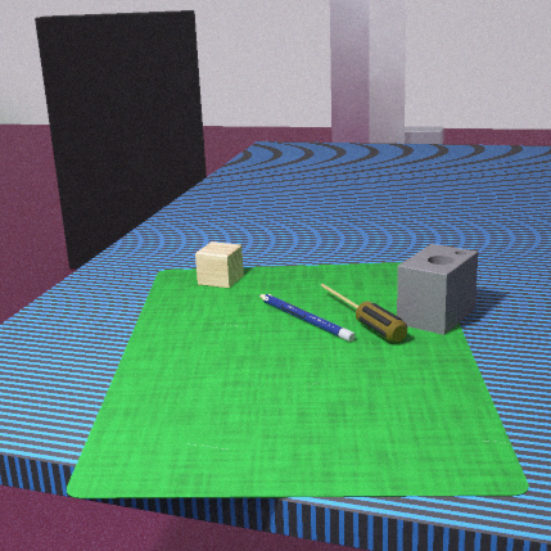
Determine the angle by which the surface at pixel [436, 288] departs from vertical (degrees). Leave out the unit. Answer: 0
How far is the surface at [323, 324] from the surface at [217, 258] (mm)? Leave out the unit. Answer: 147
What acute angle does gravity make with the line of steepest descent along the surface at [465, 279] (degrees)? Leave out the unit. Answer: 0
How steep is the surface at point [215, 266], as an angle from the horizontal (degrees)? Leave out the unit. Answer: 90
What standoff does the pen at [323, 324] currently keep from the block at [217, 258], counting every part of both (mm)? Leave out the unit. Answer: 42
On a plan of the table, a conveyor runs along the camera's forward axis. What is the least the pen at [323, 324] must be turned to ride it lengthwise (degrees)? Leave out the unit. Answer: 37
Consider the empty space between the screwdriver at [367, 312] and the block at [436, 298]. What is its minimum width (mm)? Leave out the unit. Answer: 11
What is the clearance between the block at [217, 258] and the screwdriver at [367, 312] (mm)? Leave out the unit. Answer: 92
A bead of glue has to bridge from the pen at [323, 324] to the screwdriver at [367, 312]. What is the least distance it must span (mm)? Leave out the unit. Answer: 15
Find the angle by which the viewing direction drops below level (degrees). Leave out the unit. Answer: 21
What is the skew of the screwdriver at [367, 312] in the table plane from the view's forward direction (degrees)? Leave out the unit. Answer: 26
